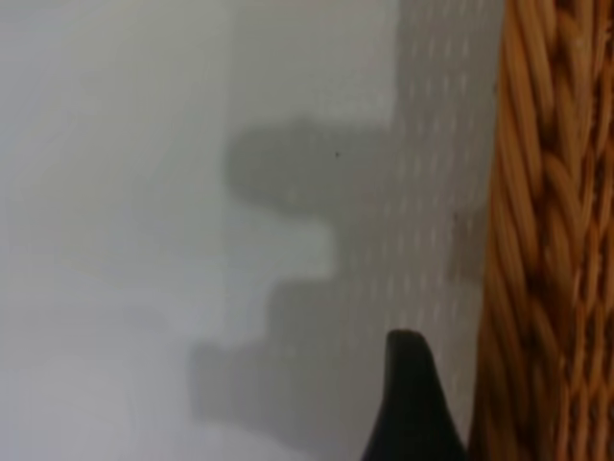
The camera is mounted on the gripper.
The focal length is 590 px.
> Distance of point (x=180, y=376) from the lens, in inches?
It's about 8.3 inches away.
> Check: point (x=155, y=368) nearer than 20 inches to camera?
Yes.
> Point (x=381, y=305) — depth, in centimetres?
Roughly 20.7 centimetres.
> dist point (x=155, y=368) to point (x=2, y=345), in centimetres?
Just about 5.8 centimetres.
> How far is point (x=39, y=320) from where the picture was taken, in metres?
Maybe 0.215 metres.
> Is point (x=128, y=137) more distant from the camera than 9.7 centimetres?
Yes.
